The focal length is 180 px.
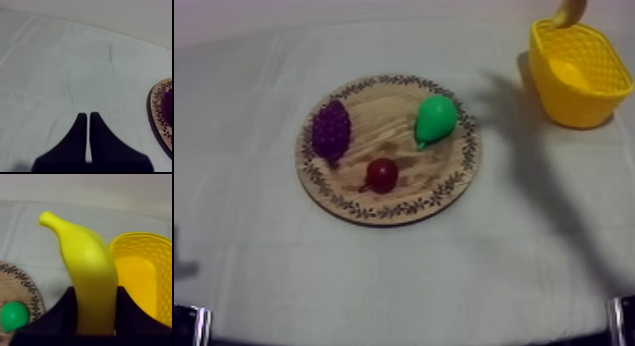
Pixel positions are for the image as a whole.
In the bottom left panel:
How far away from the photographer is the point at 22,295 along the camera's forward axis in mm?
412

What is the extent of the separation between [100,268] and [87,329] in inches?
1.86

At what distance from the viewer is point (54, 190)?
489 mm

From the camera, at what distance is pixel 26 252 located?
460mm

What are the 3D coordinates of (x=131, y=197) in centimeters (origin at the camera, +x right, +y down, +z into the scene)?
(12.8, -18.1, 47.6)

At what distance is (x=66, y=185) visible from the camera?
47.0 centimetres

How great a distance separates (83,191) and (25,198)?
188 mm

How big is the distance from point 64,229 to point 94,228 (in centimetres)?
37.6

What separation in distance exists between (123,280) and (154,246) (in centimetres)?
11.5

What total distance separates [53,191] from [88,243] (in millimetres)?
432

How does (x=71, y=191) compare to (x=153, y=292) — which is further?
(x=71, y=191)

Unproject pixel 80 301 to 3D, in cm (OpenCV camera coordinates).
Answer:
(-0.4, 2.9, 12.1)

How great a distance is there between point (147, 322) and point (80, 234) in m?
0.072

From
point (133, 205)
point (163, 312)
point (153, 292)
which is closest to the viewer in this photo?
point (163, 312)

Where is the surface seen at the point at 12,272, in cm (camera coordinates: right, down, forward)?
(-18.7, 3.1, 42.9)

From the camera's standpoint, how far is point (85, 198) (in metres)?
0.504

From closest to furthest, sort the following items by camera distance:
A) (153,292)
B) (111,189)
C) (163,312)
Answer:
1. (163,312)
2. (153,292)
3. (111,189)

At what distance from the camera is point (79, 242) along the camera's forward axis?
0.119 metres

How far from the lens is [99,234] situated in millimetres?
486

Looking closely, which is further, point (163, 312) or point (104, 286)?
point (163, 312)

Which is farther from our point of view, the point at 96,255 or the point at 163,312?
the point at 163,312

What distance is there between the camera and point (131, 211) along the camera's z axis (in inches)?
20.52

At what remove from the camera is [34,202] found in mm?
522
